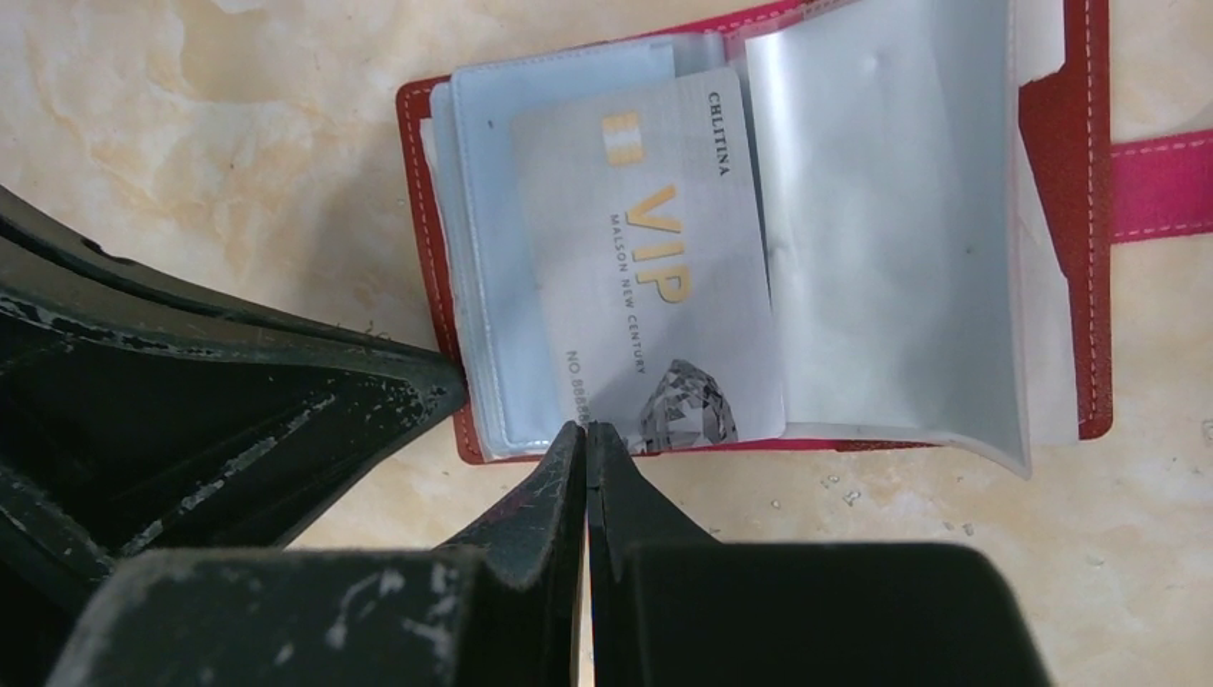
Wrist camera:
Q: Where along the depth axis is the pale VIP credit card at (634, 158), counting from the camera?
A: Roughly 0.140 meters.
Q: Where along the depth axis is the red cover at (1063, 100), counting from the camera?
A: Roughly 0.126 meters.
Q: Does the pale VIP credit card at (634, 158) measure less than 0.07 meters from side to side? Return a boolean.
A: True
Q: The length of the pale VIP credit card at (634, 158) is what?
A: That's around 0.083 meters.
